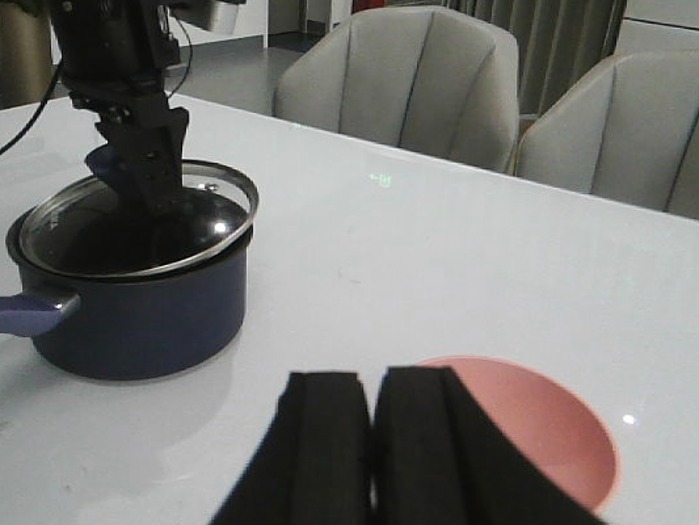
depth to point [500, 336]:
55.1 centimetres
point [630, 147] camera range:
107.6 centimetres
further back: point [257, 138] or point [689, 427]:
point [257, 138]
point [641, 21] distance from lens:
286.5 centimetres
